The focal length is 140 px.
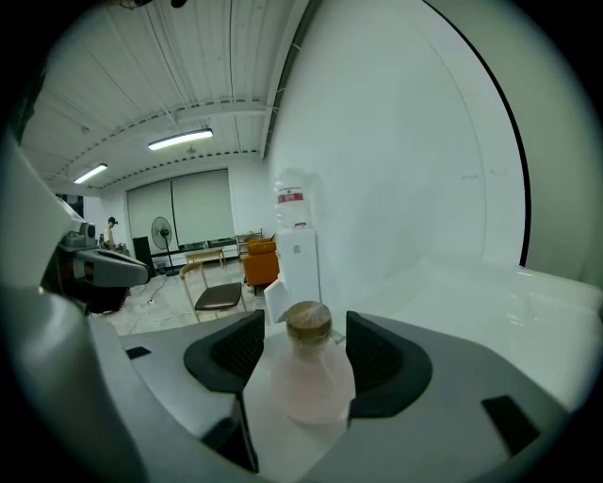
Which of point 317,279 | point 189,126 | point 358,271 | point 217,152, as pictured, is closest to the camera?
point 358,271

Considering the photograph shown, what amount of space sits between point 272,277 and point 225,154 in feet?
12.066

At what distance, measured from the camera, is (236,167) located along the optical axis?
344.2 cm

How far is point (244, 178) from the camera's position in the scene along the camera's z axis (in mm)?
3560

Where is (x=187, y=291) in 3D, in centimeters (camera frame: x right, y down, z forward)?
(-77.8, 34.4, 77.6)

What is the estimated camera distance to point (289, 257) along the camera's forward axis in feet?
3.414

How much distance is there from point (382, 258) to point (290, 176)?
86.3 centimetres

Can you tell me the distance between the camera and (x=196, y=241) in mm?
3409

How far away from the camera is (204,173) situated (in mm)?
3255

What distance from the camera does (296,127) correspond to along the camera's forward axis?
120.4 centimetres

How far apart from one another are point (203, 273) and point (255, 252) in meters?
0.700

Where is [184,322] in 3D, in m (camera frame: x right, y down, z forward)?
(-1.328, 0.905, 1.182)

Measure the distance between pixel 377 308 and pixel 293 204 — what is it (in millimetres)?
855

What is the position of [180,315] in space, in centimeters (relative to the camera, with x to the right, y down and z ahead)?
(-150.1, 91.1, 129.7)

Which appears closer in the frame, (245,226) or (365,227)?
(365,227)

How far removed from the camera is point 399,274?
1.448 ft

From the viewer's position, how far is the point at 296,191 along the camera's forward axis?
1.033 metres

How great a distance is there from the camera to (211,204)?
3.441 meters

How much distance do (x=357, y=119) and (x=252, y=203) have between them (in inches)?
143.60

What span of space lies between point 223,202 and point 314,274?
358.9 cm

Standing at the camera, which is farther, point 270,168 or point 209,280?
point 270,168

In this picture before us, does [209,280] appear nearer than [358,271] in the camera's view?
No

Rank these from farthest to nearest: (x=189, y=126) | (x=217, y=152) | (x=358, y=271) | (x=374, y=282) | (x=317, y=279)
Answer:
(x=217, y=152) > (x=189, y=126) > (x=317, y=279) > (x=358, y=271) > (x=374, y=282)
